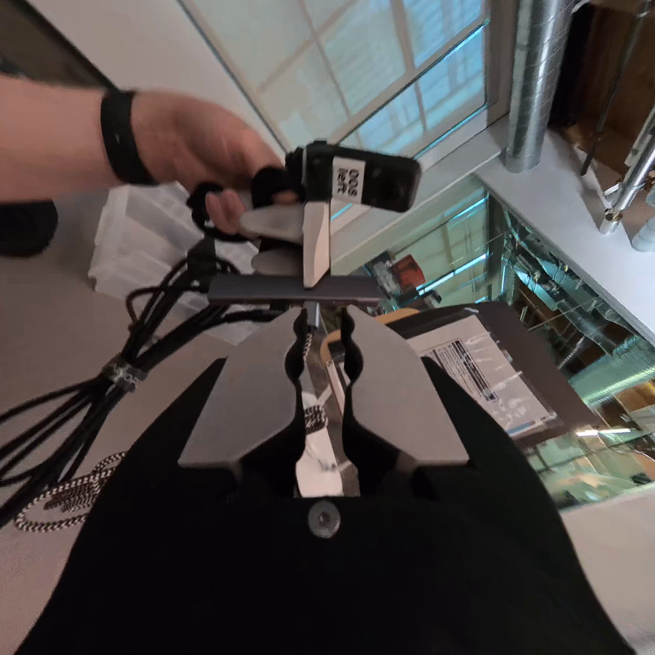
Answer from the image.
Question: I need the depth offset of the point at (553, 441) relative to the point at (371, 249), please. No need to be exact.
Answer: 0.7 m.

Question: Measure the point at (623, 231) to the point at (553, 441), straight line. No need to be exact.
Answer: 3.6 m.

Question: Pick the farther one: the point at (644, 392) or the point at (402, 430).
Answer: The point at (644, 392).

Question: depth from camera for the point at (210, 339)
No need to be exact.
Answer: 0.5 m.

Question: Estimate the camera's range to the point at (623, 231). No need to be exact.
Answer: 2.3 m.

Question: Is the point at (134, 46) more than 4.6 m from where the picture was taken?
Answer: No.

